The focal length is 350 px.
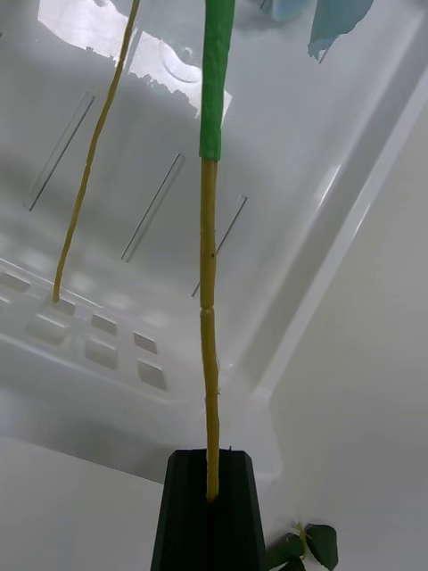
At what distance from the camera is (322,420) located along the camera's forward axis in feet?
0.949

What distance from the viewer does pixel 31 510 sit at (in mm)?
229

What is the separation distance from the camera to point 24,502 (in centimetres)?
22.7

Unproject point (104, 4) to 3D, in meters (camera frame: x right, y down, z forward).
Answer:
(-0.059, -0.156, 0.192)

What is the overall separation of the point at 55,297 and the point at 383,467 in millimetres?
319

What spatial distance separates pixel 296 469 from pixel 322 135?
0.862 feet

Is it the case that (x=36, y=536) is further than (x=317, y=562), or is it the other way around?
(x=317, y=562)

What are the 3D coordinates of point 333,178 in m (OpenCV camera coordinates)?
(0.087, -0.076, 0.249)

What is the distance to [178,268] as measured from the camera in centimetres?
22.7

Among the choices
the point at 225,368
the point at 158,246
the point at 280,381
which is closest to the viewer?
the point at 158,246

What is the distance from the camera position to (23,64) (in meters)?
0.184

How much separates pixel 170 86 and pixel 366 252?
0.189 metres

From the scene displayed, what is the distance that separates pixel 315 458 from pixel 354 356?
0.303 ft

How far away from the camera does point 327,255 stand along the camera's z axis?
0.224 meters

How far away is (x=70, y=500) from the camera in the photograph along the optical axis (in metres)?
0.235

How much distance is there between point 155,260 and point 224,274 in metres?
0.047

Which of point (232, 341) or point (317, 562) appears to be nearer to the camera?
point (232, 341)

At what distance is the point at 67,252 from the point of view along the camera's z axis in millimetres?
203

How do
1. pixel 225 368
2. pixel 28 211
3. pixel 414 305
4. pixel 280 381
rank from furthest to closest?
pixel 414 305 > pixel 280 381 > pixel 225 368 > pixel 28 211

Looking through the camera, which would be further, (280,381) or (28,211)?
(280,381)

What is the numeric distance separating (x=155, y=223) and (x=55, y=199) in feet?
0.191

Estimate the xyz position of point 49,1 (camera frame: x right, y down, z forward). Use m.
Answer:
(-0.086, -0.151, 0.184)

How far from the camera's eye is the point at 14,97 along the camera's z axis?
185 mm
